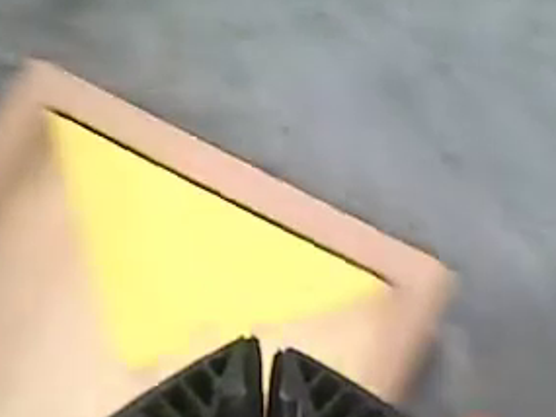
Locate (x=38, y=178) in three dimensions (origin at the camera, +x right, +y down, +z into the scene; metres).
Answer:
(-0.061, -0.008, 0.228)

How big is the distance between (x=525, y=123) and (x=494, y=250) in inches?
1.48

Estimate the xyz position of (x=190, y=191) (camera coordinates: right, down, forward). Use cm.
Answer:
(-2.2, -0.4, 22.2)

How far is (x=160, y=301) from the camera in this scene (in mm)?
216

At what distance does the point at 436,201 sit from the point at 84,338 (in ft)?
0.32

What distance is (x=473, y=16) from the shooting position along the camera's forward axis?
24.7 centimetres

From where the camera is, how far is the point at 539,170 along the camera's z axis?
9.36 inches

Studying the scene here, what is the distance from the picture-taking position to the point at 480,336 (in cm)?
22.6

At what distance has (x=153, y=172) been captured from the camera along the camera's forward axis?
0.732 feet

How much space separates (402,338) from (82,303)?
3.15 inches

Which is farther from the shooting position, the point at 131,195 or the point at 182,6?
the point at 182,6

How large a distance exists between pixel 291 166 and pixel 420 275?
45 millimetres

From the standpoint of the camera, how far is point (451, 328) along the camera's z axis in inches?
8.91

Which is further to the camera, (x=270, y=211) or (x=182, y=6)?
(x=182, y=6)

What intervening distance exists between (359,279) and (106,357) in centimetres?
6.5

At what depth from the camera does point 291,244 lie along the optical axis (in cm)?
22.0

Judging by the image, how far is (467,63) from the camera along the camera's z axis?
0.24 metres

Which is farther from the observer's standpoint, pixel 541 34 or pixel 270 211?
pixel 541 34

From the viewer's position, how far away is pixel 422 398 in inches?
8.76

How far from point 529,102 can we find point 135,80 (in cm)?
10.8

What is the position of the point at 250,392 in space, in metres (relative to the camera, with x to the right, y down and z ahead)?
(-0.004, 0.026, 0.124)
